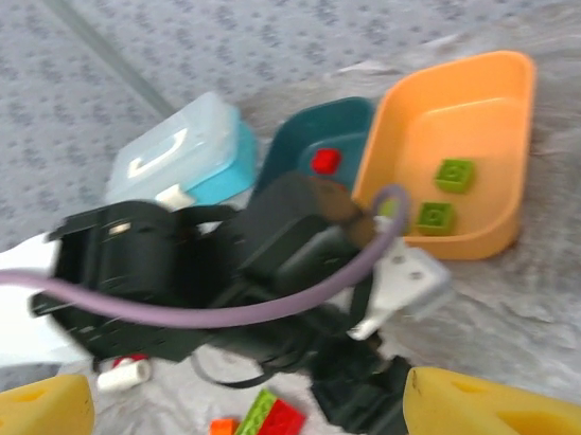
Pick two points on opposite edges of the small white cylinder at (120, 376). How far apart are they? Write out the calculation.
Actual size ≈ 9.2 cm
Edge pixels: (96, 387), (151, 363)
Apparent size = sqrt((151 - 96)^2 + (387 - 363)^2) = 60 px
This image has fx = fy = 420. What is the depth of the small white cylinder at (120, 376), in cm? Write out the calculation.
Depth = focal length * actual size / apparent size = 420 * 9.2 / 60 = 64.4 cm
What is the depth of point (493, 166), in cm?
45.1
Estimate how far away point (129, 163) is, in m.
0.762
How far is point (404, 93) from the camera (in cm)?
52.4
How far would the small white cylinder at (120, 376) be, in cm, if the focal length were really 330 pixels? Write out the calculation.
Depth = focal length * actual size / apparent size = 330 * 9.2 / 60 = 50.6 cm
